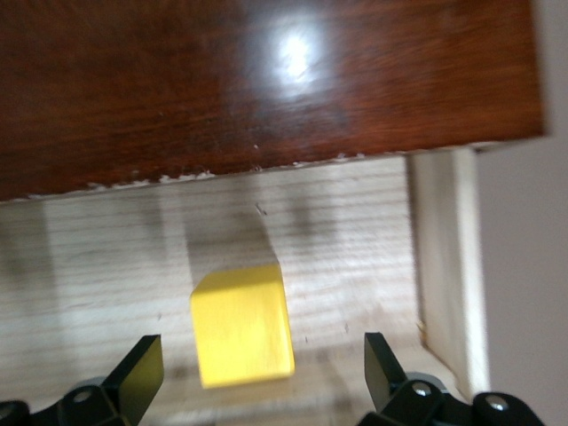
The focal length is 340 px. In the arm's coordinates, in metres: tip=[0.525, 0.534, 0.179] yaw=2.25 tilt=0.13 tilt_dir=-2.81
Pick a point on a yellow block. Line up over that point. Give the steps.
Yellow block: pixel (240, 312)
Spot straight below the gripper: (264, 328)
Error right in the picture ≈ -0.012 m
Error up in the picture ≈ 0.009 m
Picture right, in the arm's axes = (cos(yaw), sin(yaw)) = (cos(2.25), sin(2.25)) = (-0.628, 0.778)
Picture up, in the arm's axes = (-sin(yaw), cos(yaw)) = (-0.778, -0.628)
Move = error right × picture right + error up × picture up = -0.012 × (-0.628, 0.778) + 0.009 × (-0.778, -0.628) = (0.001, -0.015) m
Target = tip + move = (0.525, 0.534) + (0.001, -0.015) = (0.526, 0.519) m
Distance to move = √(0.001² + (-0.015)²) = 0.015 m
Lined up before the move (within 0.02 m)? 0.015 < 0.02, so yes
